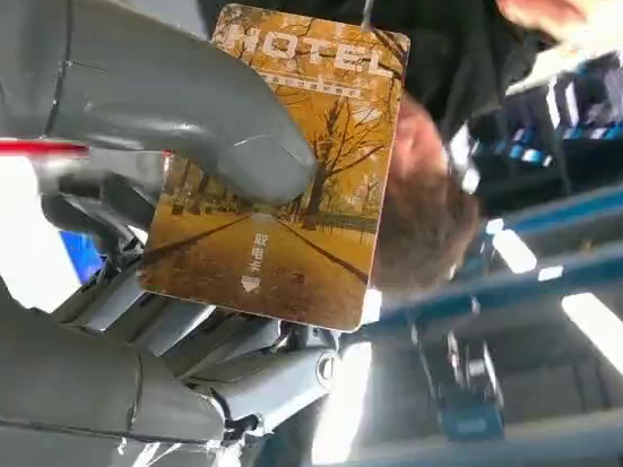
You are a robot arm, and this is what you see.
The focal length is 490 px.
How far is the hotel key card at (316, 254) from where the picture was taken? Answer: roughly 0.120 m
Which is closer to the camera if you compare the spot at pixel (519, 452) and the spot at pixel (290, 257)? Answer: the spot at pixel (290, 257)
Give me the depth of the spot at pixel (318, 299). Answer: roughly 0.120 m
Tell me how far into the scene the spot at pixel (451, 452) sits, measured from the camera. Answer: roughly 2.210 m
How far into the scene is the spot at pixel (201, 276), counting from the camera? Answer: roughly 0.120 m
What is the distance between the camera and the spot at pixel (326, 112)? Answer: roughly 0.125 m
How far is it from the spot at pixel (326, 112) over to the hotel key card at (316, 254)? Answer: roughly 0.036 m
Along the viewing direction, how far away is the spot at pixel (264, 294)? Answer: roughly 0.119 m
